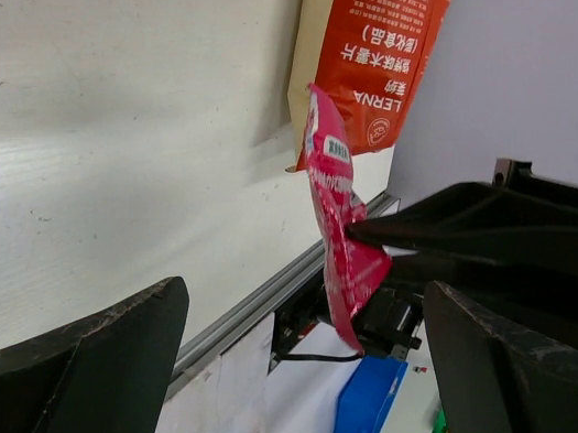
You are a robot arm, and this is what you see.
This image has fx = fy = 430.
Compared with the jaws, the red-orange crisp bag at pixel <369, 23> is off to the right.
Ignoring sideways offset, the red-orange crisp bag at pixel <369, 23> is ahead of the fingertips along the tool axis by 9.5 inches.
